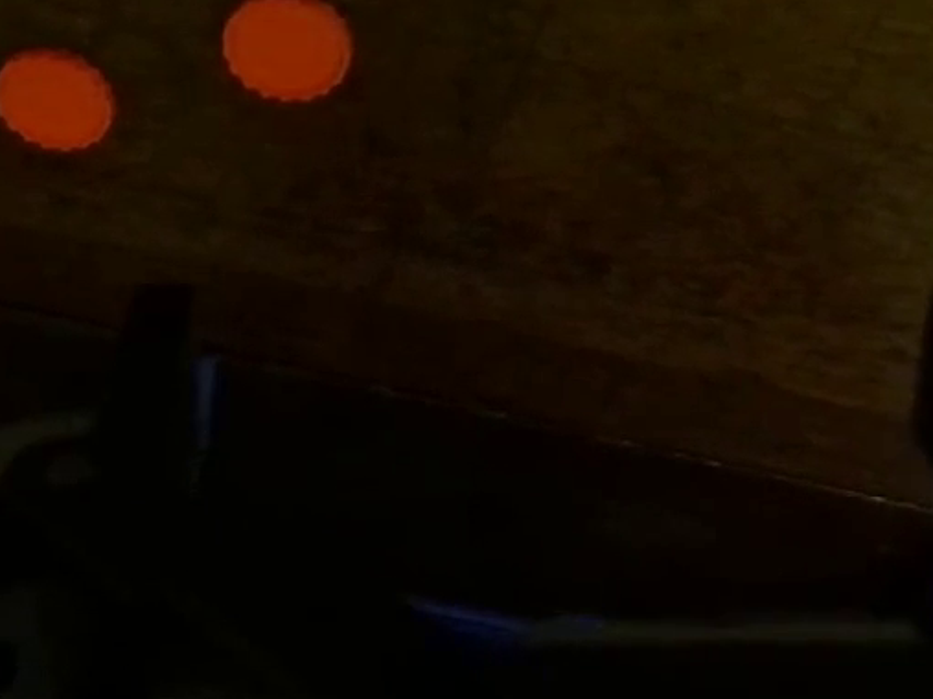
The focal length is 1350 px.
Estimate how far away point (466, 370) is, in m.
0.42
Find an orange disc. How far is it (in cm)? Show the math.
Position in the image: (286, 43)
Endpoints: (223, 45), (352, 45)
Span in the image = 352 − 223 = 129 px
True span ≈ 3.2 cm
Distance = focal length × true span ÷ span in the image = 1350 × 3.2 ÷ 129 = 33.5 cm
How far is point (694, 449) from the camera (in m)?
0.42
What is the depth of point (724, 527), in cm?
45.5
